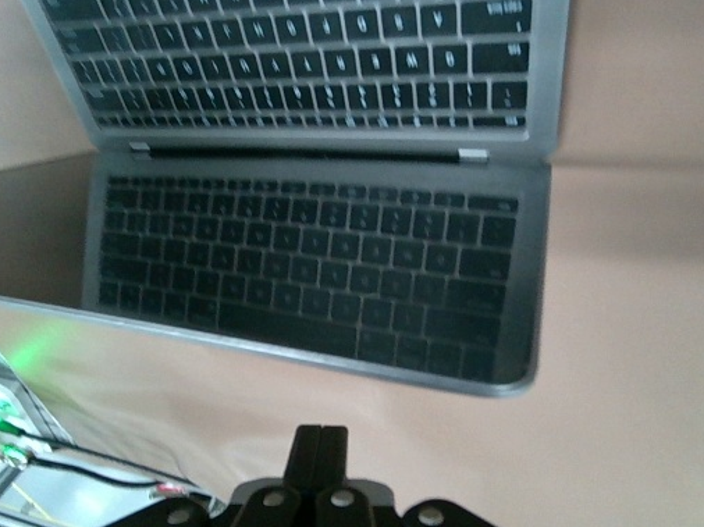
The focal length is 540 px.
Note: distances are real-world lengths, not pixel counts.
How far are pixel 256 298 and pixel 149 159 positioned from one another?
6.59 inches

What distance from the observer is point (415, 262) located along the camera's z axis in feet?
0.793

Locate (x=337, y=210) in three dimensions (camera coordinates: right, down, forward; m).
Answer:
(-0.008, -0.027, 0.280)

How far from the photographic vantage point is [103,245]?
0.960 feet

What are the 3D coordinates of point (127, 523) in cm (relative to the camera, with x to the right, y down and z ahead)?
(-4.5, 5.2, 10.7)

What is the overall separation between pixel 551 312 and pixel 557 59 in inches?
6.64

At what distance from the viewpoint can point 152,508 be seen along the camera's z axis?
0.365 ft

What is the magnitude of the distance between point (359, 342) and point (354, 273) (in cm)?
4.0

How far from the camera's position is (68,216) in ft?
1.057

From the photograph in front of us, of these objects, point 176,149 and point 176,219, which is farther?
point 176,149

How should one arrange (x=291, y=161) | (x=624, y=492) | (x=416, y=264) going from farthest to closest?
(x=624, y=492)
(x=291, y=161)
(x=416, y=264)

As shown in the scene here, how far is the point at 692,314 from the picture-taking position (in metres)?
0.319

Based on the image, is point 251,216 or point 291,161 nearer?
point 251,216

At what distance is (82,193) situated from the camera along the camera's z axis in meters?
0.340

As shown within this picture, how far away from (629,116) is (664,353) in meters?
0.171

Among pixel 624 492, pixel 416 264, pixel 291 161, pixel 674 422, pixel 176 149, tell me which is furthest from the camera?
pixel 624 492

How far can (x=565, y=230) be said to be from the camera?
1.015ft

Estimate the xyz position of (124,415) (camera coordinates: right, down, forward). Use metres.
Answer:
(-0.277, 0.185, 0.656)

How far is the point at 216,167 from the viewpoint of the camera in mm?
333

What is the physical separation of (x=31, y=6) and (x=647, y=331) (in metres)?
0.423

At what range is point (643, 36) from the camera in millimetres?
235

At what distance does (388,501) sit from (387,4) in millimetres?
217

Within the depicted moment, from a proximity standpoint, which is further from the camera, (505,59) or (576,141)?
(576,141)
